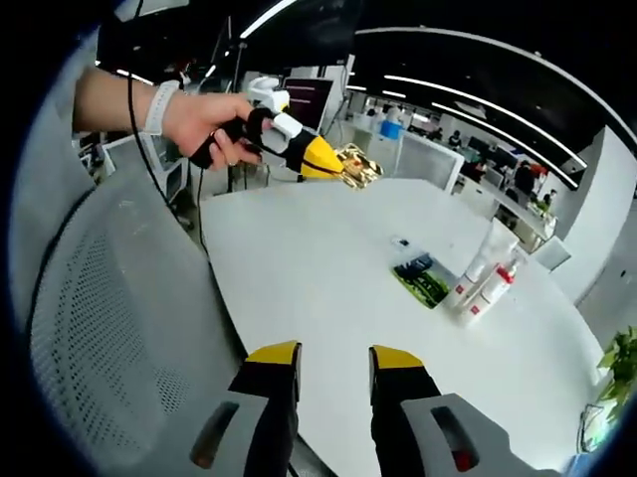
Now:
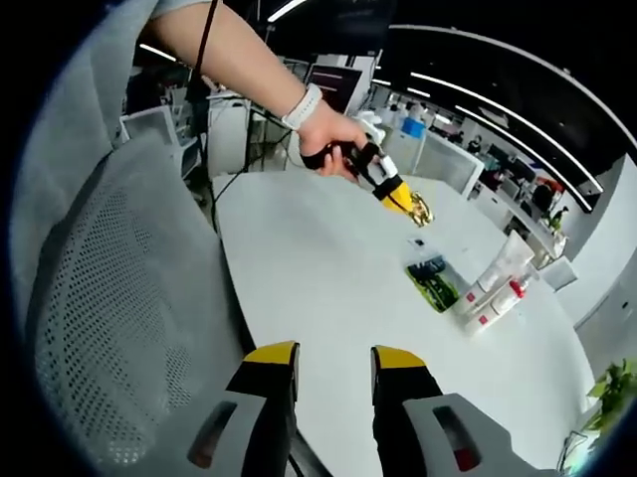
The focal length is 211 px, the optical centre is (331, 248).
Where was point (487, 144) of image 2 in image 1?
[466, 137]
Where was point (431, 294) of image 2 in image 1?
[420, 291]
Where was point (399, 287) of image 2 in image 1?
[387, 287]
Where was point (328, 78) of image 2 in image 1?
[302, 90]
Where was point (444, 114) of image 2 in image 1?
[421, 113]
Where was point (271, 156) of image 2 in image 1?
[253, 174]
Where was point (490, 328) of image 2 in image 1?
[483, 317]
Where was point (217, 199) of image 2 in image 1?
[203, 219]
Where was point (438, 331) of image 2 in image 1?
[431, 326]
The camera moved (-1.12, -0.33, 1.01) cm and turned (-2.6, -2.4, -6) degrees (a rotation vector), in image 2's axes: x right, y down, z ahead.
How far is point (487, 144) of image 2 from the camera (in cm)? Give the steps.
In image 1: (466, 137)
Lens distortion: too large to triangulate
Estimated depth ≈ 375.3 cm
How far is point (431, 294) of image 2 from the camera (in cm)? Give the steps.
In image 1: (420, 291)
Lens distortion: too large to triangulate
Estimated depth ≈ 35.4 cm
